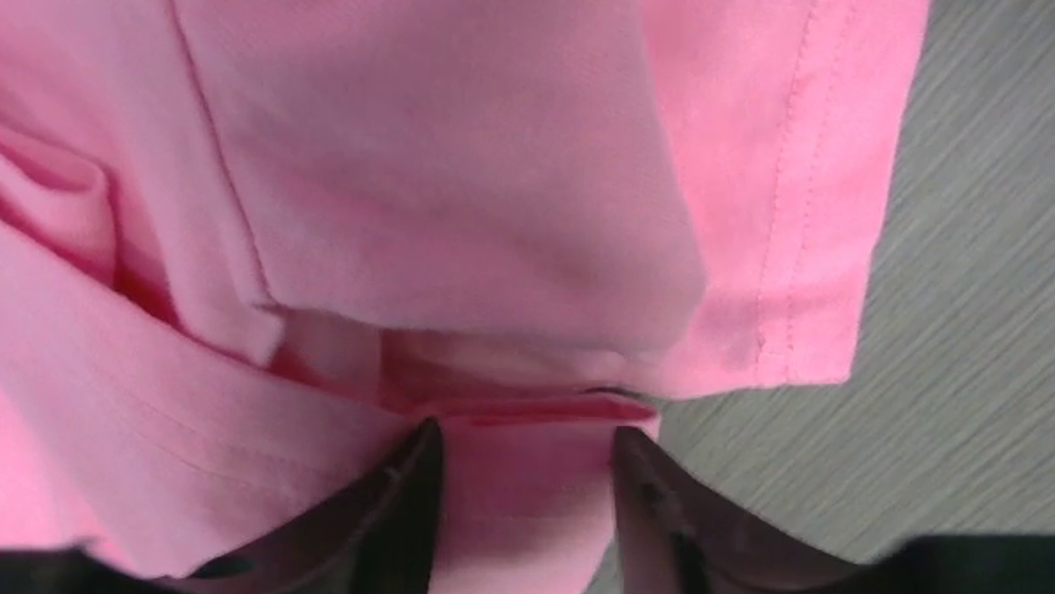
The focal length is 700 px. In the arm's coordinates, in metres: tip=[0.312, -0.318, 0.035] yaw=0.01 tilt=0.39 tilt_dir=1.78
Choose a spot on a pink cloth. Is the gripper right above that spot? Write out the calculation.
Pink cloth: at (331, 181)
Where the gripper would land: (532, 433)
Error right in the image ≈ -0.026 m
Error up in the image ≈ 0.060 m
Image right, in the arm's axes = (cos(yaw), sin(yaw)) = (cos(0.01), sin(0.01)) = (1.000, 0.010)
Image up, in the arm's axes = (-sin(yaw), cos(yaw)) = (-0.010, 1.000)
Move = error right × image right + error up × image up = -0.026 × (1.000, 0.010) + 0.060 × (-0.010, 1.000) = (-0.027, 0.060) m
Target = tip + move = (0.312, -0.318) + (-0.027, 0.060) = (0.285, -0.258) m
Length of the move = √((-0.027)² + 0.060²) = 0.066 m
Lined up (within 0.02 m)? 0.066 ≥ 0.02, so no
